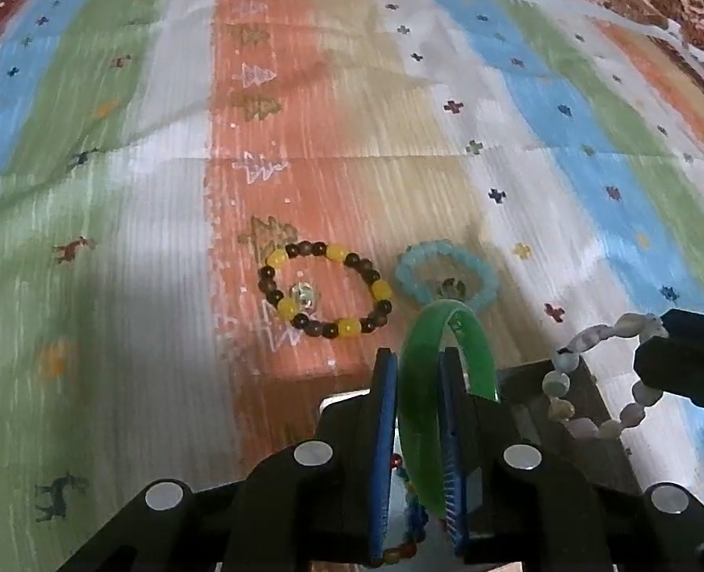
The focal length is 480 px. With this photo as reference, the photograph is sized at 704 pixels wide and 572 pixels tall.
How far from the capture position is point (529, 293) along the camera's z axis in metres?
0.334

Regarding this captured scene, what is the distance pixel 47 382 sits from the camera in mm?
238

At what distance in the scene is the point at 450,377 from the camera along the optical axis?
10.7 centimetres

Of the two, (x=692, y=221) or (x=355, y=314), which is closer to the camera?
(x=355, y=314)

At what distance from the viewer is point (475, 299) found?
0.322m

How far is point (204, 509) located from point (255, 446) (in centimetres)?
17.9

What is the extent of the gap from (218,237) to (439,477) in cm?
24.5

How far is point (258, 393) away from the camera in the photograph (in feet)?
0.861

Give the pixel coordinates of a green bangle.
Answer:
[471,349]

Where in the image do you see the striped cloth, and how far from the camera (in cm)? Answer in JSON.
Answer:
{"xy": [94, 218], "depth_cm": 30.8}

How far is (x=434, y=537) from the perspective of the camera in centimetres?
21.9

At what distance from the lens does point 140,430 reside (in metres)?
0.236

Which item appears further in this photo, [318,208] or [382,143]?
[382,143]

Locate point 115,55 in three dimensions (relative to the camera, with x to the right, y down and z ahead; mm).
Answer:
(-256, -230, 416)

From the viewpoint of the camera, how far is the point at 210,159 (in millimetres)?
359

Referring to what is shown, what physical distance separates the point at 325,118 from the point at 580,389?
30.7 centimetres

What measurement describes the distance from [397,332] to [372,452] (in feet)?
0.717

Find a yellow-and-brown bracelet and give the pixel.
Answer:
(325, 292)

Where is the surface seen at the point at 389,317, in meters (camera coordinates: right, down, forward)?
(0.024, 0.020, 0.308)

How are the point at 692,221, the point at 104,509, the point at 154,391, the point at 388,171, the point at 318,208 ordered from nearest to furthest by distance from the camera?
1. the point at 104,509
2. the point at 154,391
3. the point at 318,208
4. the point at 388,171
5. the point at 692,221
